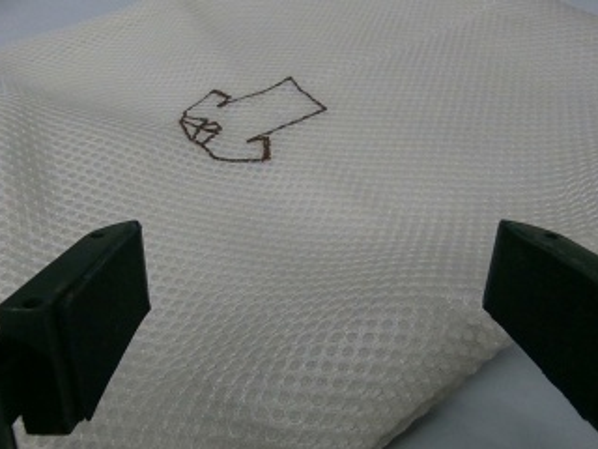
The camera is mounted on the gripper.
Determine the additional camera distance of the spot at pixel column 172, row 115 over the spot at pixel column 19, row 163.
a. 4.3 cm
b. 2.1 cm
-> a
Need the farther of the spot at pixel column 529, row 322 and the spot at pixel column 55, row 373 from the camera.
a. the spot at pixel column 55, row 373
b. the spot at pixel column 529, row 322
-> b
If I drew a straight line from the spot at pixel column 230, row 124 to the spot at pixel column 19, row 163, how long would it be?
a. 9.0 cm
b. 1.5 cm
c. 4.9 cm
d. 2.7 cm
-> a
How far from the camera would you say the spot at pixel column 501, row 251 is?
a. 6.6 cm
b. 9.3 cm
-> b
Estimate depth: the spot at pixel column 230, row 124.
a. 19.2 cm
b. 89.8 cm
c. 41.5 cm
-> a
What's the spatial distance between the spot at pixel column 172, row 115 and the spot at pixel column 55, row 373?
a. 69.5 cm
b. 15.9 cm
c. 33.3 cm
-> b
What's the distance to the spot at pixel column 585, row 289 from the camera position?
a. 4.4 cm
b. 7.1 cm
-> b
